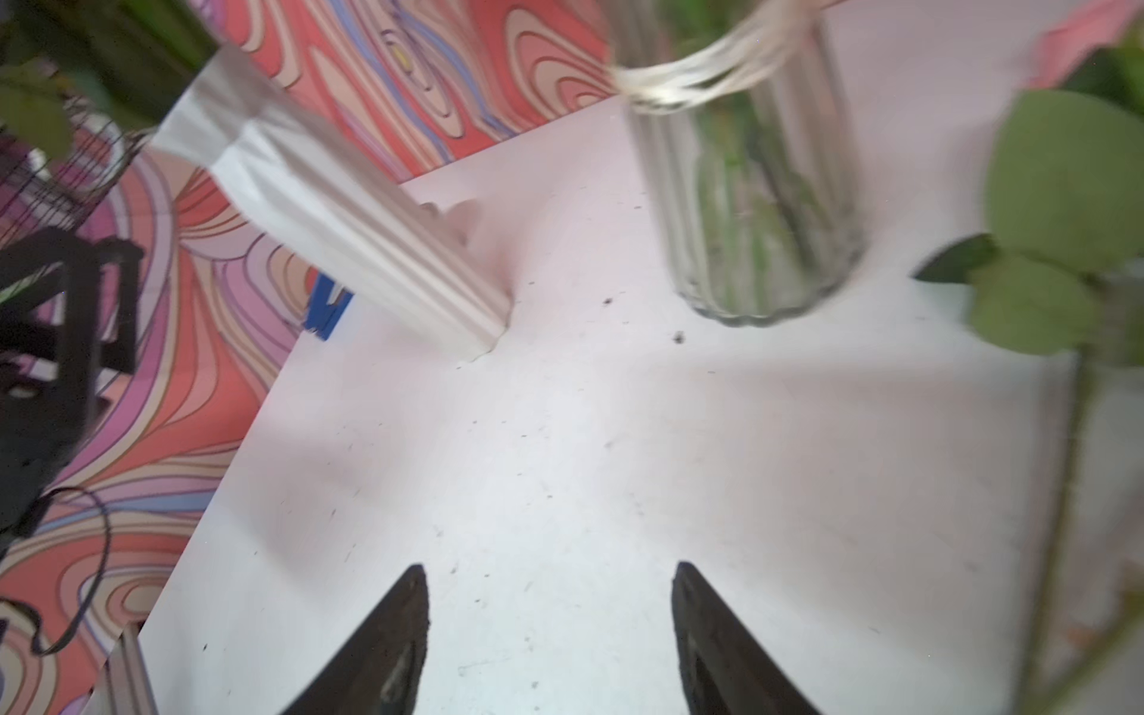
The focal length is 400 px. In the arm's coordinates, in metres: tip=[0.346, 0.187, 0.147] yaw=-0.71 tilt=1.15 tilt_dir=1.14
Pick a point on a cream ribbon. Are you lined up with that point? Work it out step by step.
Cream ribbon: at (677, 85)
Spot straight below the gripper: (705, 622)
Gap right in the image ≈ 0.058 m (as if seen from straight overhead; perspective puts the point's pixel left of the landing spot)
Gap up in the image ≈ 0.144 m
Image right, in the arm's axes = (cos(yaw), sin(yaw)) = (cos(-0.71), sin(-0.71)) = (0.758, -0.652)
Image up, in the arm's axes = (-sin(yaw), cos(yaw)) = (0.652, 0.758)
Move = gap right × image right + gap up × image up = 0.058 × (0.758, -0.652) + 0.144 × (0.652, 0.758) = (0.138, 0.071) m
Goal = tip + move = (0.346, 0.187) + (0.138, 0.071) = (0.484, 0.258) m
Distance to move = √(0.138² + 0.071²) = 0.155 m
Lined up (within 0.02 m)? 0.155 ≥ 0.02, so no
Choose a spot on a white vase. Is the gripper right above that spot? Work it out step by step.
White vase: at (304, 185)
Spot straight below the gripper: (705, 622)
Gap right in the image ≈ -0.151 m
Gap up in the image ≈ 0.205 m
Image right, in the arm's axes = (cos(yaw), sin(yaw)) = (cos(-0.71), sin(-0.71)) = (0.758, -0.652)
Image up, in the arm's axes = (-sin(yaw), cos(yaw)) = (0.652, 0.758)
Move = gap right × image right + gap up × image up = -0.151 × (0.758, -0.652) + 0.205 × (0.652, 0.758) = (0.019, 0.254) m
Goal = tip + move = (0.346, 0.187) + (0.019, 0.254) = (0.365, 0.441) m
Distance to move = √(0.019² + 0.254²) = 0.255 m
Lined up (within 0.02 m)? 0.255 ≥ 0.02, so no
